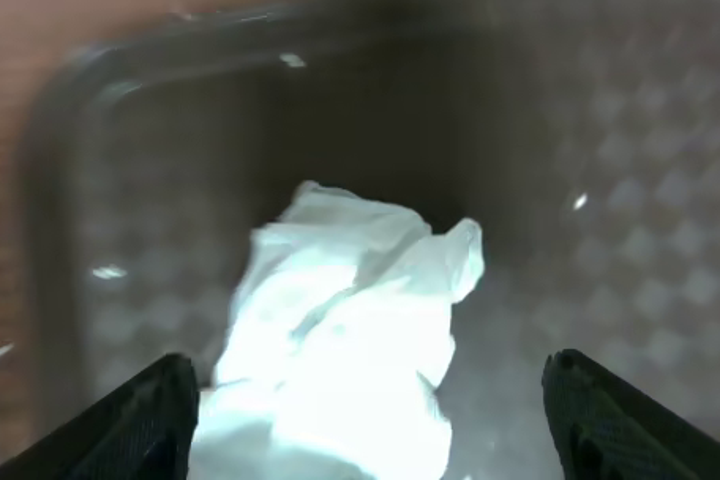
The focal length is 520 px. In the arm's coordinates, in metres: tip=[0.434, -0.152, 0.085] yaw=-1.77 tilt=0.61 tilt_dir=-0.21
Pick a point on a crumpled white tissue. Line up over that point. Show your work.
Crumpled white tissue: pixel (354, 305)
Going straight down, the gripper lands at: (366, 340)
Offset right in the image ≈ -0.004 m
Offset up in the image ≈ 0.010 m
Image right, in the arm's axes = (cos(yaw), sin(yaw)) = (cos(-1.77), sin(-1.77)) = (-0.198, -0.980)
Image up, in the arm's axes = (-sin(yaw), cos(yaw)) = (0.980, -0.198)
Move = offset right × image right + offset up × image up = -0.004 × (-0.198, -0.980) + 0.010 × (0.980, -0.198) = (0.011, 0.002) m
Goal = tip + move = (0.434, -0.152) + (0.011, 0.002) = (0.445, -0.150) m
Length of the move = √(0.011² + 0.002²) = 0.011 m
Lined up already (within 0.02 m)? 0.011 < 0.02, so yes
